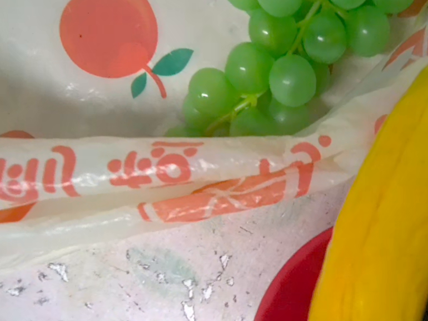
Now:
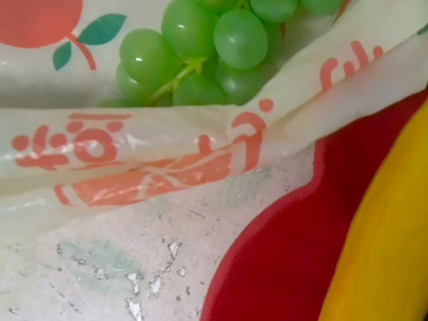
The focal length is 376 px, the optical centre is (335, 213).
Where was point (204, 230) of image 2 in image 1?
[251, 245]
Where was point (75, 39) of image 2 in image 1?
[150, 70]
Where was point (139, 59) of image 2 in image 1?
[204, 94]
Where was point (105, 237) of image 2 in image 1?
[166, 246]
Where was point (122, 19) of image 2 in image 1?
[190, 53]
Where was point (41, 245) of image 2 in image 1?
[114, 250]
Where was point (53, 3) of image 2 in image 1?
[132, 39]
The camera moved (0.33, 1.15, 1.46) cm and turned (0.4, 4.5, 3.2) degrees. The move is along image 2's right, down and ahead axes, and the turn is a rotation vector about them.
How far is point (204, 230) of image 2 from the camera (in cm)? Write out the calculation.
In image 1: (251, 245)
Lens distortion: small
Without the rotation = (251, 245) rotated by (-0.4, -4.5, -3.2) degrees = (221, 254)
Parallax in y = 254 − 230 = 24 px
Pixels from centre = 254 − 213 = 41 px
Depth = (focal length × move down − pixels from centre × move ahead) / parallax = (376 × 1.15 − 41 × 1.46) / 24 = (432.4 − 59.86) / 24 = 372.54 / 24 = 15.5 cm
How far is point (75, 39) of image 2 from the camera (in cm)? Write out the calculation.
In image 1: (150, 70)
Lens distortion: small, but non-square pixels can throw off triangulation
Depth by eye ≈ 15.7 cm
